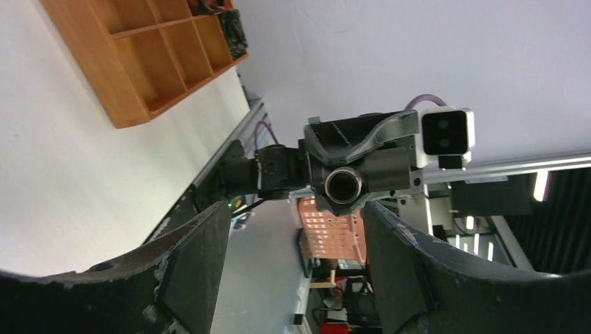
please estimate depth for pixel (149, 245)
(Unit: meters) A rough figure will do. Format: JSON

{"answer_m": 0.09}

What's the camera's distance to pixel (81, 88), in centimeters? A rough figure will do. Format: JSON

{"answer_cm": 30}

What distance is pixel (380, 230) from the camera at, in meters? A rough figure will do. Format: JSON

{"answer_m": 0.11}

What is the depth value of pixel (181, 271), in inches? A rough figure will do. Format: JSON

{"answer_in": 3}

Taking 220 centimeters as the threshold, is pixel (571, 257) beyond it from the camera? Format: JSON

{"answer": true}

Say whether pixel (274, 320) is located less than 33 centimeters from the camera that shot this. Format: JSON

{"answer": false}

